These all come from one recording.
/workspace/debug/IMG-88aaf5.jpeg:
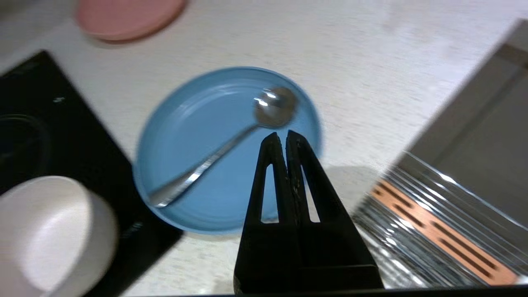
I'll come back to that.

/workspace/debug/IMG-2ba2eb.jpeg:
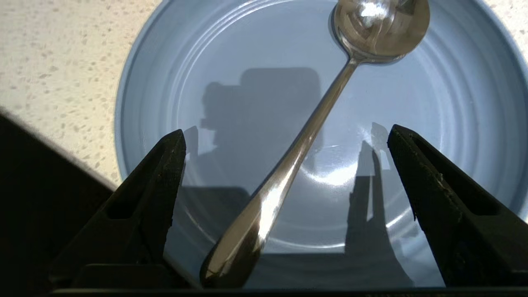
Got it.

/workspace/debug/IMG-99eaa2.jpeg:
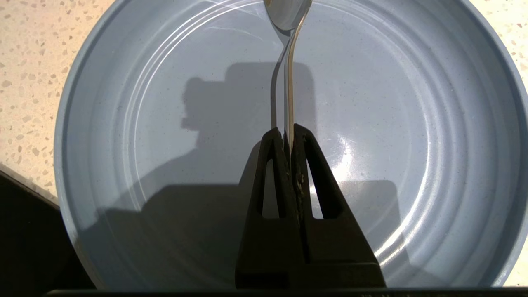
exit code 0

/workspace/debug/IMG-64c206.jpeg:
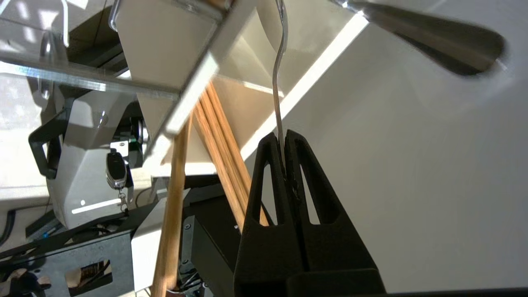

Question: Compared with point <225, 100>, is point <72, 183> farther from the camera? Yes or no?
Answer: yes

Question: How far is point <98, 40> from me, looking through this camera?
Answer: 0.632m

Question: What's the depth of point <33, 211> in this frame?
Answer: 0.994m

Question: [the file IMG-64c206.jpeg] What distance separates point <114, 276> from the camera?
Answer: 0.409m

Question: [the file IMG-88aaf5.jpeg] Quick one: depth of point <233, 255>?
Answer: 0.256m

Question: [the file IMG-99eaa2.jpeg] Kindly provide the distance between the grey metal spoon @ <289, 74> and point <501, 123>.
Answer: 0.103m

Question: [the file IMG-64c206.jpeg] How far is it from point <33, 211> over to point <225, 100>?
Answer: 1.165m

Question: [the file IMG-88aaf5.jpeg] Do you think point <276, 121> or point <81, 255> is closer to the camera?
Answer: point <81, 255>

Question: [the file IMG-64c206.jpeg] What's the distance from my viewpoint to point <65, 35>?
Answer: 0.610m

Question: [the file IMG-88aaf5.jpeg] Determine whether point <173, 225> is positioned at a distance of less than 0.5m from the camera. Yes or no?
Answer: yes

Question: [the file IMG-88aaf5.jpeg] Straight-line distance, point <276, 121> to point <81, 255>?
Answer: 0.218m

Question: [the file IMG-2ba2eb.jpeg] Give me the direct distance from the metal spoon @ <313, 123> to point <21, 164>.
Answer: 0.162m

